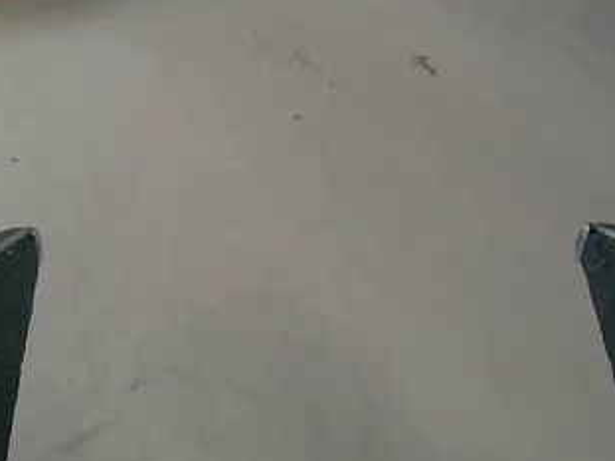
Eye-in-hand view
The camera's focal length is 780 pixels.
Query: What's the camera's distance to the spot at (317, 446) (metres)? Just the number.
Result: 0.131
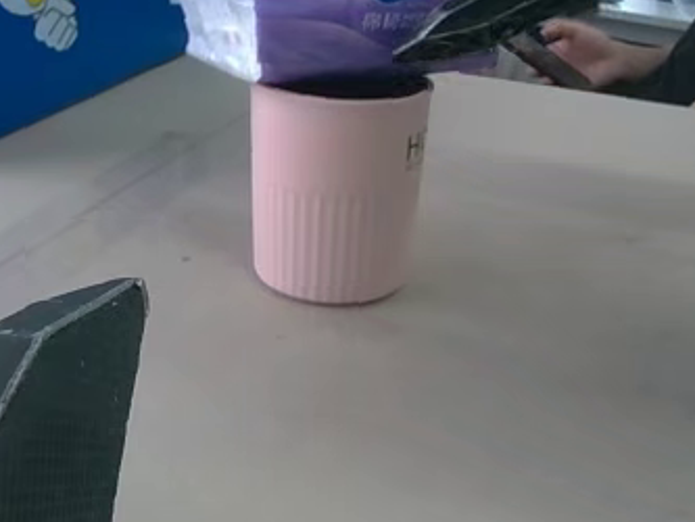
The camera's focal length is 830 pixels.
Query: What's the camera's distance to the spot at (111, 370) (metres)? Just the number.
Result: 0.088
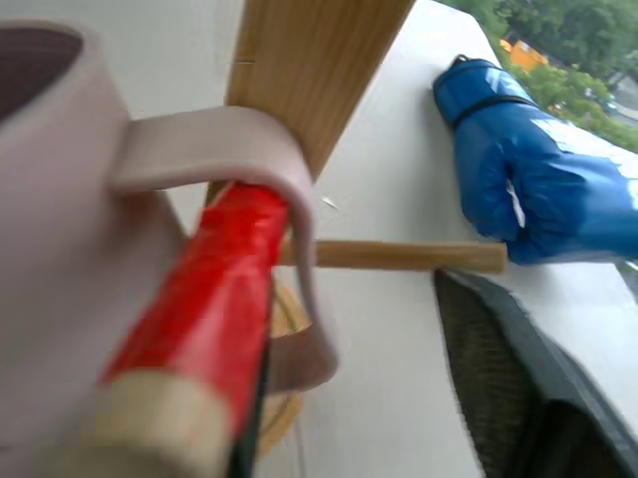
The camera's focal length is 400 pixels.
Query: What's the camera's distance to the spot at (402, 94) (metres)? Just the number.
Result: 0.416
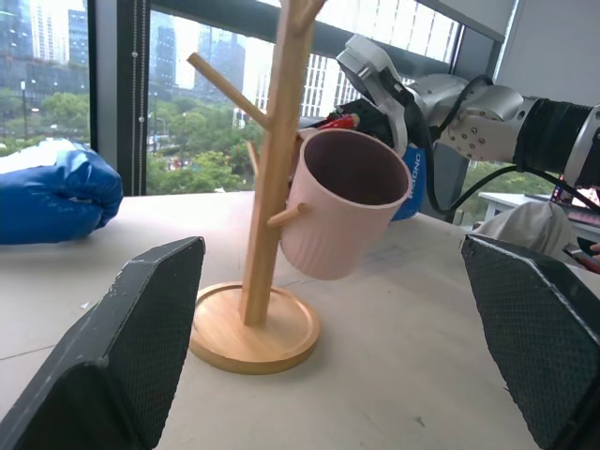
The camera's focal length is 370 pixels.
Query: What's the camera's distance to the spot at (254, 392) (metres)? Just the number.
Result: 0.251
